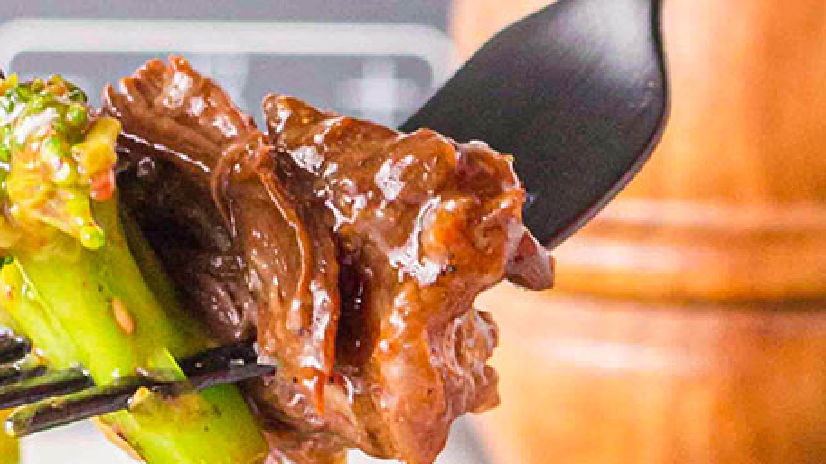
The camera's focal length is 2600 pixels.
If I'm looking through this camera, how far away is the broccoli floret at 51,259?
approx. 11.1 inches
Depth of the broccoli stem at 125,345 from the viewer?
approx. 11.3 inches
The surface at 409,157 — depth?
approx. 11.0 inches
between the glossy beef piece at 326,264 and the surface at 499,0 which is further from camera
the surface at 499,0
